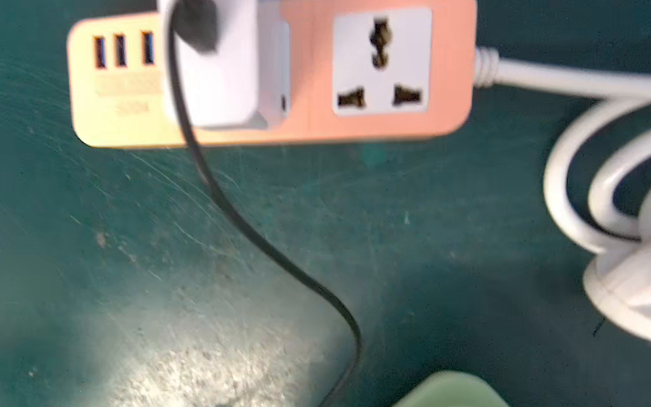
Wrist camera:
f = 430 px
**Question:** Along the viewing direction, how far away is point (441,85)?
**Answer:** Depth: 17.5 centimeters.

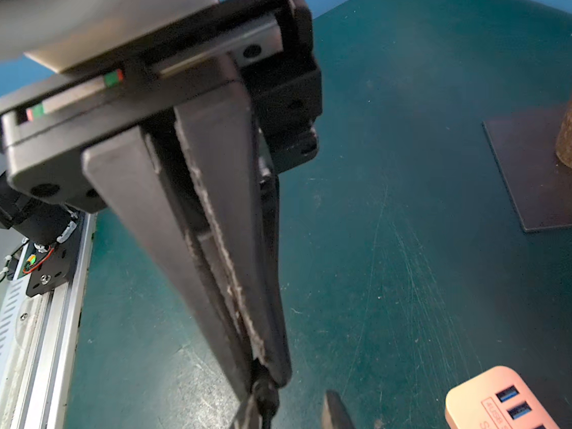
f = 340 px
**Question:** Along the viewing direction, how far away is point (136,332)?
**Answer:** Depth: 38.2 centimeters.

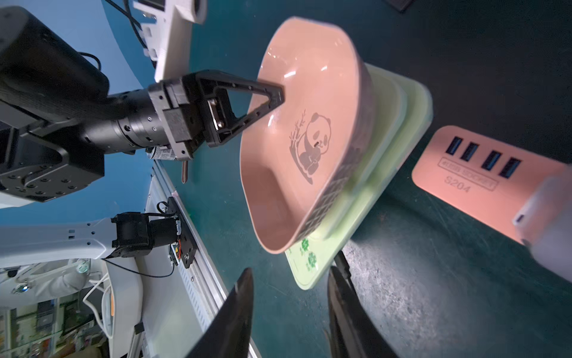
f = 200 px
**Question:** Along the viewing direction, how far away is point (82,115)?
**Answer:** Depth: 17.4 centimeters.

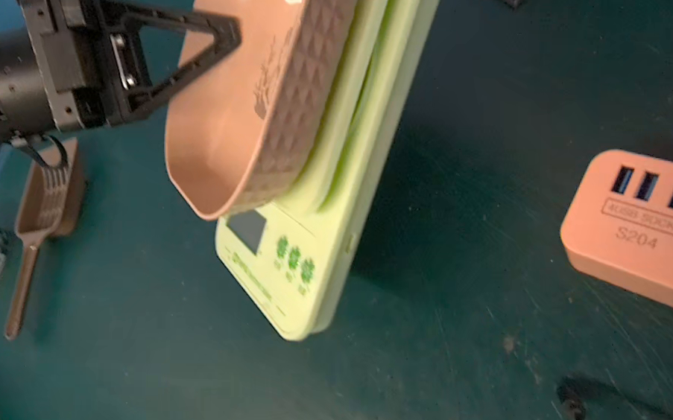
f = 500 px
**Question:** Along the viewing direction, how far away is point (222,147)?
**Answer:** Depth: 28.1 centimeters.

